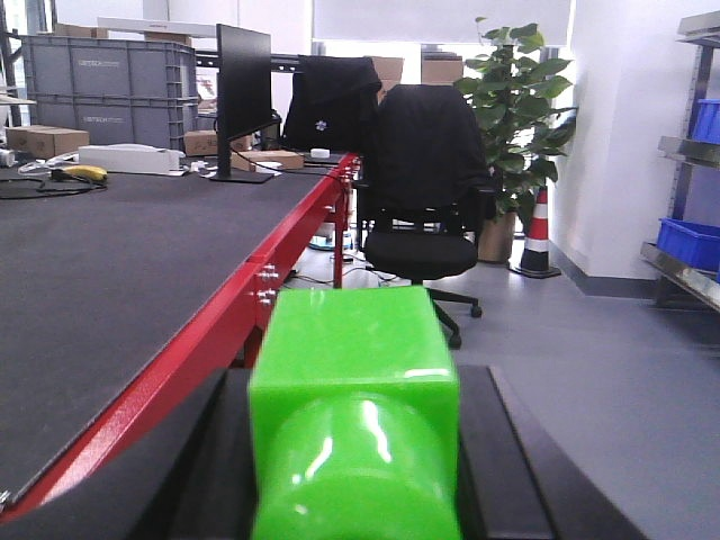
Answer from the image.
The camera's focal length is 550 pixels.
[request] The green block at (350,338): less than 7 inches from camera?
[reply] yep
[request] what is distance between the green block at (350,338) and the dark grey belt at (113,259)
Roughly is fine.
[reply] The estimated distance from the dark grey belt at (113,259) to the green block at (350,338) is 40 inches.
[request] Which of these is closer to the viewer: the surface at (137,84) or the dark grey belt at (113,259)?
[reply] Of the dark grey belt at (113,259) and the surface at (137,84), the one nearer the lens is the dark grey belt at (113,259).
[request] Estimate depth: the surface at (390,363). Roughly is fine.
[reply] The camera is separated from the surface at (390,363) by 3 inches.
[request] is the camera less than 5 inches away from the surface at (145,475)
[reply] yep
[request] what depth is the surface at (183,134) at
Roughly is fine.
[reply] Looking through the camera, the surface at (183,134) is about 94 inches away.
